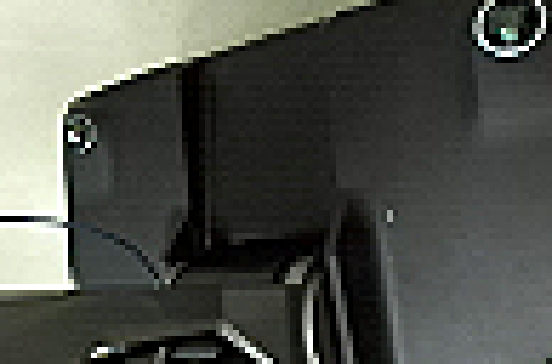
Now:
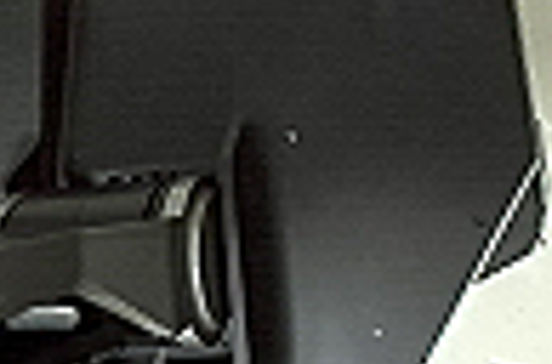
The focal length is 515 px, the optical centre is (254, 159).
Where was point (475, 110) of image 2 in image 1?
out of view
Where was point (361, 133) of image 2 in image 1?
[452, 217]
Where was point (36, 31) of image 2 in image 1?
[179, 123]
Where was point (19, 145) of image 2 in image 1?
[174, 216]
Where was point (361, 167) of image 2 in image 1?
[453, 247]
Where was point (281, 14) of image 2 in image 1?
[375, 110]
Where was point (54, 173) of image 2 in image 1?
[201, 236]
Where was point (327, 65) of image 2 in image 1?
[418, 155]
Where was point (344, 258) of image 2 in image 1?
[441, 326]
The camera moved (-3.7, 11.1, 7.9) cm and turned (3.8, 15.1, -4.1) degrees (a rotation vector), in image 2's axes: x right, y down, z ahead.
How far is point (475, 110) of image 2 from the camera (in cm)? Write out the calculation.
In image 1: out of view, so can't triangulate
Estimated depth ≈ 38.4 cm
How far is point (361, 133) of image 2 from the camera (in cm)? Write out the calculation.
In image 1: (452, 217)
Lens distortion: small
With the camera's turn undone = (452, 217) rotated by (-3.8, -15.1, 4.1) degrees = (303, 256)
Shift in y = 256 - 133 = 123 px
Pixels from centre = 256 - 159 = 97 px
Depth = (focal length · move down - pixels from centre · move ahead) / shift = (515 · 11.1 - 97 · 7.9) / 123 = (5716.5 - 766.3) / 123 = 4950.2 / 123 = 40.2 cm
